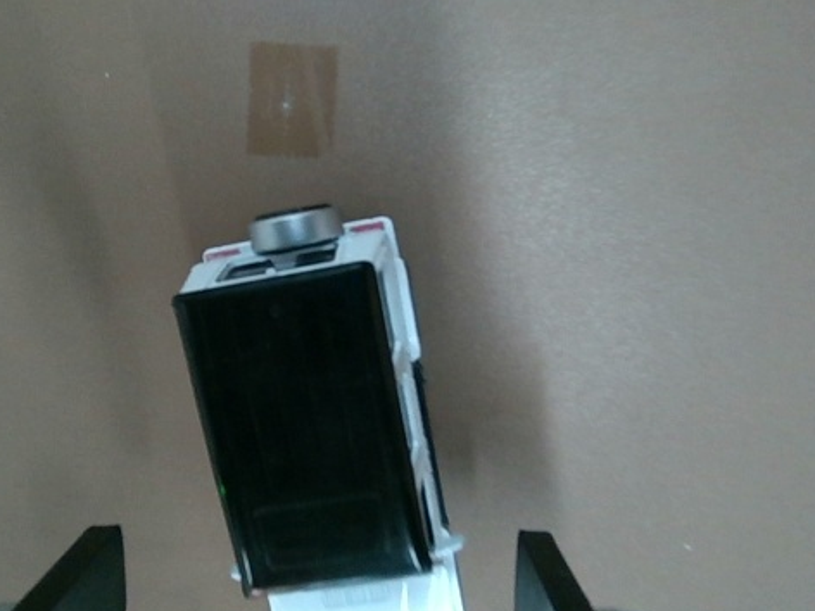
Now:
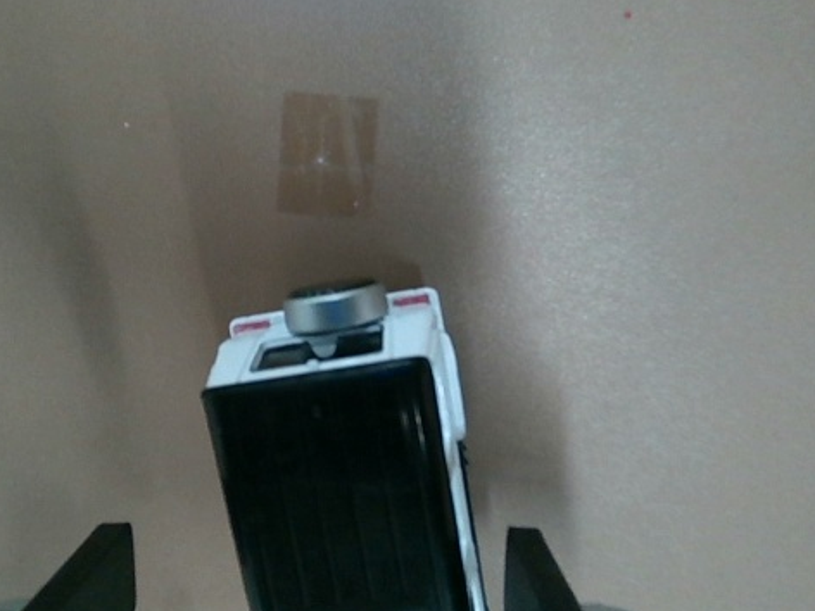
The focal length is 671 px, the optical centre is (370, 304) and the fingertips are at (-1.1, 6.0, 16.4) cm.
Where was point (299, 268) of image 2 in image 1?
[268, 205]
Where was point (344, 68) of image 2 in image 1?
[306, 18]
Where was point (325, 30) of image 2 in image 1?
out of view
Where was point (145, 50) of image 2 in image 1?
[123, 6]
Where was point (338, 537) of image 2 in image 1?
[296, 428]
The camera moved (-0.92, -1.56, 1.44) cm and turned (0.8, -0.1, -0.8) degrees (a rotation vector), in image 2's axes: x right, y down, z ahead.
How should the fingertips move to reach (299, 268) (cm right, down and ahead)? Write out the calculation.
In image 1: (268, 205)
Lens distortion: small
Corrected for the turn = (268, 205) rotated by (-0.8, 0.1, 0.8) degrees = (271, 213)
Parallax in y = 213 - 268 = -55 px
Pixels from centre = 213 - 304 = -91 px
Depth = (focal length × move down - pixels from centre × move ahead) / parallax = (671 × (-1.56) - (-91) × 1.44) / (-55) = (-1046.76 - (-131.04)) / (-55) = -915.72 / (-55) = 16.6 cm
Right of the camera = (x - centre x) × depth / focal length = (299 - 370) × 16.6 / 671 = -1.8 cm
Down from the camera = (y - centre y) × depth / focal length = (268 - 304) × 16.6 / 671 = -0.9 cm
Offset = (right, down, depth) - fingertips = (-1.8, -0.9, 16.6) - (-1.1, 6.0, 16.4) = (-0.7, -6.9, 0.2) cm
Would closing now pinch that exact spot? no
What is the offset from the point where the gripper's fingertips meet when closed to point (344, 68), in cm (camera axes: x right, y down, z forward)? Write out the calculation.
In image 1: (306, 18)
Lens distortion: small
Corrected for the turn = (306, 18) rotated by (-0.8, 0.1, 0.8) degrees = (311, 28)
Parallax in y = 28 - 68 = -40 px
Pixels from centre = 28 - 304 = -276 px
Depth = (focal length × move down - pixels from centre × move ahead) / parallax = (671 × (-1.56) - (-276) × 1.44) / (-40) = (-1046.76 - (-397.44)) / (-40) = -649.32 / (-40) = 16.2 cm
Right of the camera = (x - centre x) × depth / focal length = (344 - 370) × 16.2 / 671 = -0.6 cm
Down from the camera = (y - centre y) × depth / focal length = (68 - 304) × 16.2 / 671 = -5.7 cm
Offset = (right, down, depth) - fingertips = (-0.6, -5.7, 16.2) - (-1.1, 6.0, 16.4) = (0.5, -11.7, -0.2) cm
Would closing now pinch that exact spot? no
